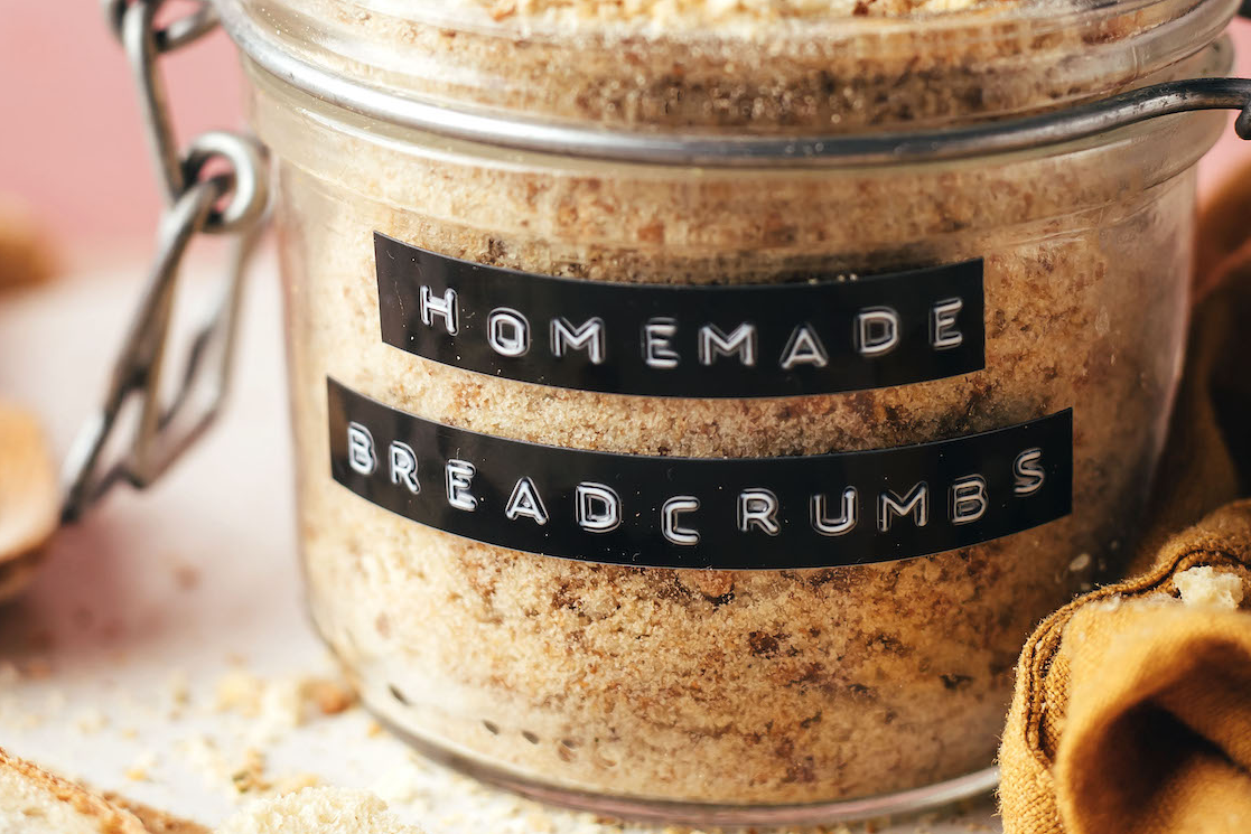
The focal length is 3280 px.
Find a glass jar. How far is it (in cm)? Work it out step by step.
Location: (725, 361)
Endpoints: (299, 507), (1186, 207)
Size in the image = √((1186 - 299)² + (507 - 207)²) = 936 px
True size ≈ 8.5 cm
Depth = focal length · true size / size in the image = 3280 · 8.5 / 936 = 29.8 cm
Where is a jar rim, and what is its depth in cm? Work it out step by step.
Location: (810, 48)
Endpoints: (245, 55), (1235, 3)
Size in the image = √((1235 - 245)² + (55 - 3)²) = 991 px
True size ≈ 8.8 cm
Depth = focal length · true size / size in the image = 3280 · 8.8 / 991 = 29.1 cm
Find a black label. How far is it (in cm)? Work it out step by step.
Location: (700, 495)
Endpoints: (333, 474), (1066, 503)
Size in the image = √((1066 - 333)² + (503 - 474)²) = 734 px
True size ≈ 6.7 cm
Depth = focal length · true size / size in the image = 3280 · 6.7 / 734 = 29.9 cm
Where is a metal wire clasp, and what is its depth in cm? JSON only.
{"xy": [189, 212], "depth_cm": 35.2}
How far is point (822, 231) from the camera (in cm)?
28.8
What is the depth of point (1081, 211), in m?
0.30
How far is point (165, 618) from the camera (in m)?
0.37
